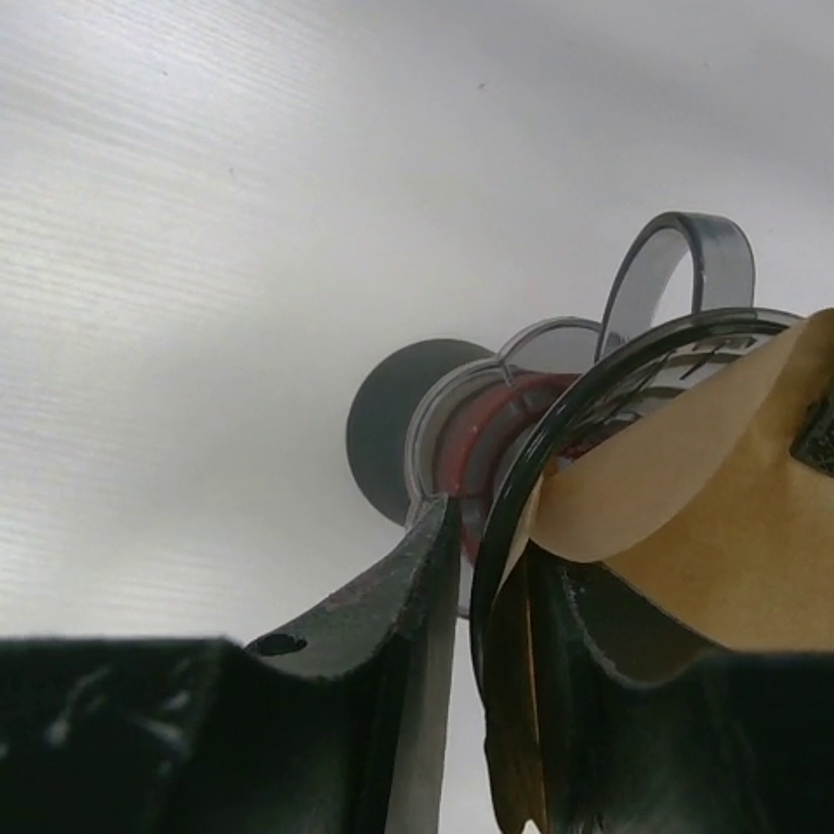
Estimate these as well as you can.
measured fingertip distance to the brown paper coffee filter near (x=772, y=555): 6 centimetres.
